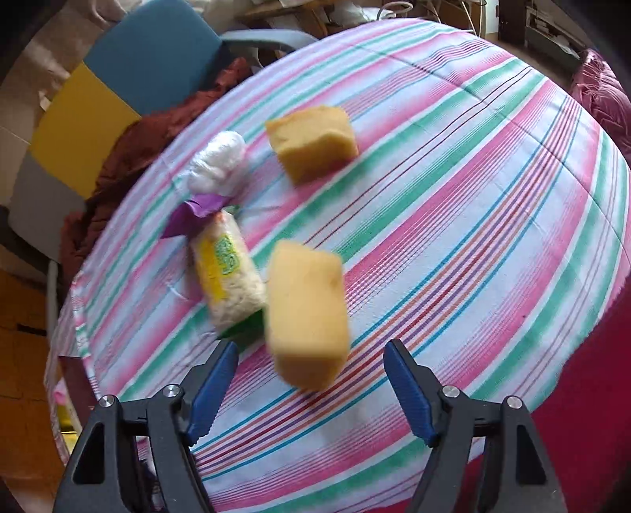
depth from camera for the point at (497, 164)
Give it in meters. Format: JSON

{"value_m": 0.143}

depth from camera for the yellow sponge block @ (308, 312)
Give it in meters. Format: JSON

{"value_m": 0.120}

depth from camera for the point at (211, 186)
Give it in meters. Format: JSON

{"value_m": 0.203}

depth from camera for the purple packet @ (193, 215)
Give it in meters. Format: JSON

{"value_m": 0.181}

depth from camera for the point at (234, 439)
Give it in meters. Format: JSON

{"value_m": 0.160}

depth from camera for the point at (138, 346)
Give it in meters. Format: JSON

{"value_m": 0.221}

